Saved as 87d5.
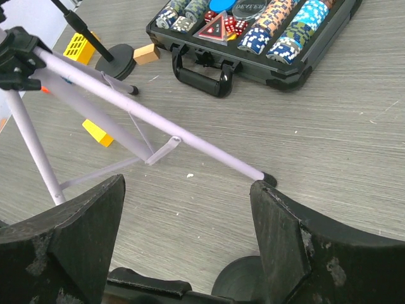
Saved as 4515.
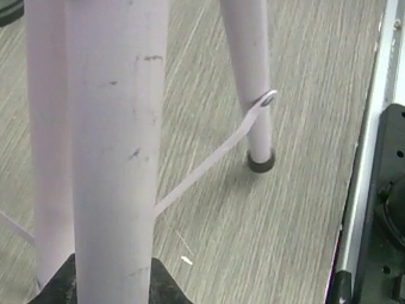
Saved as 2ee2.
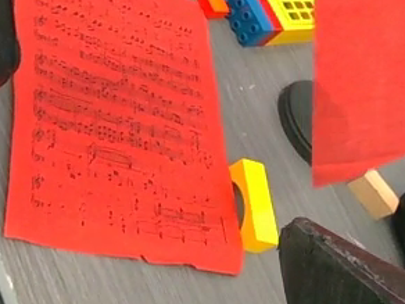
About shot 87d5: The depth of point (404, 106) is 36.2cm.
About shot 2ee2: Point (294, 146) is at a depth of 63.1cm.
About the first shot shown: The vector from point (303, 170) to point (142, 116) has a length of 22.7cm.
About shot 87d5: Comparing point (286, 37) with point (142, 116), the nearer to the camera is point (142, 116).
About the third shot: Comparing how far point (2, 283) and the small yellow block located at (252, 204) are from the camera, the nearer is point (2, 283).
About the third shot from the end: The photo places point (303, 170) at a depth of 37.4cm.
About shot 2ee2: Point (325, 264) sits 12.4cm from the camera.
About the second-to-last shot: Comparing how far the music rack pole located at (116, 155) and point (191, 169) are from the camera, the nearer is the music rack pole located at (116, 155).
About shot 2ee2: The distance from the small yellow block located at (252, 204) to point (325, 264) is 38.7cm.
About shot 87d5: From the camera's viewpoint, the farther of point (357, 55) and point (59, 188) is point (357, 55).
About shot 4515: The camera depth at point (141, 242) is 8.8cm.
